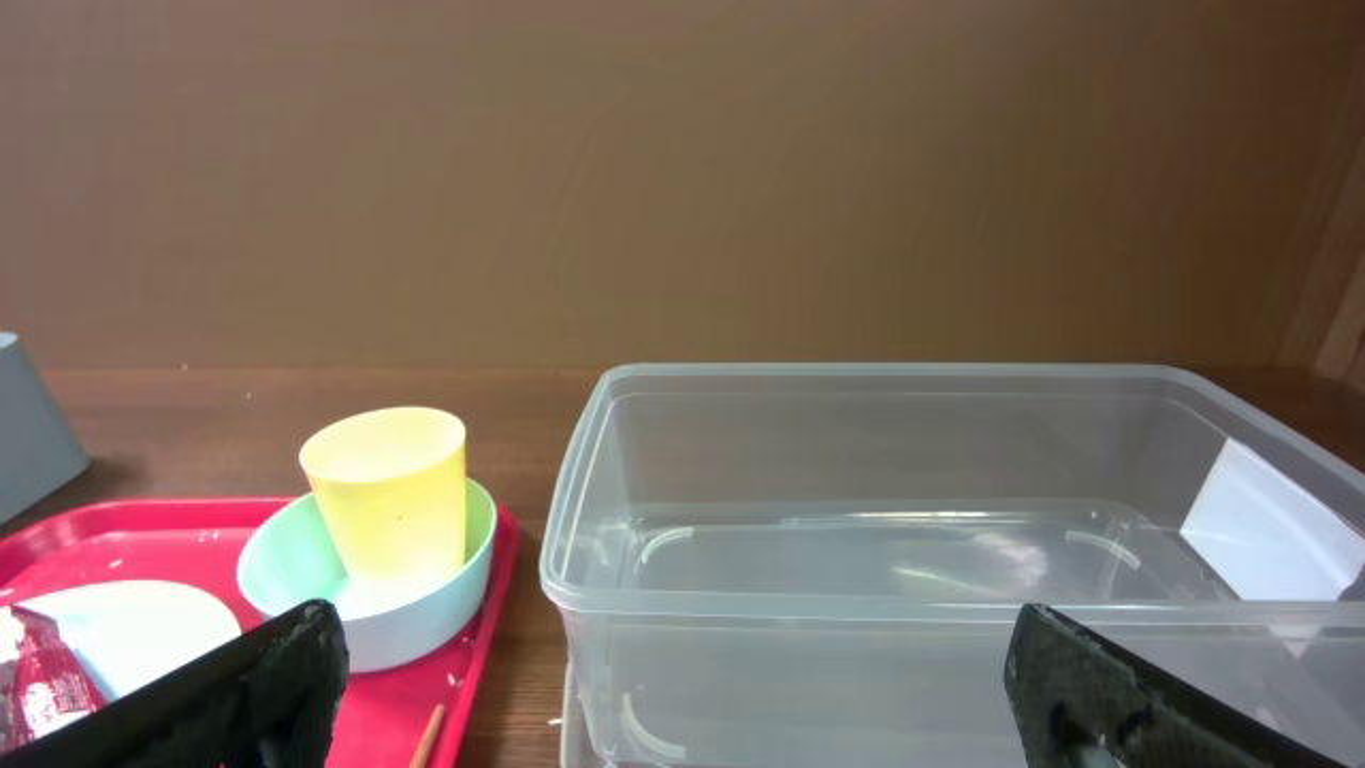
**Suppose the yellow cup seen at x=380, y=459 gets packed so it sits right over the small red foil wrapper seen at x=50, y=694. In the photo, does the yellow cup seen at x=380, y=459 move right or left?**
left

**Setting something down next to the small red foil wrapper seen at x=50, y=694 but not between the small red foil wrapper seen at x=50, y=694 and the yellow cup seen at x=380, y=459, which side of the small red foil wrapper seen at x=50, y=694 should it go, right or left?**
left

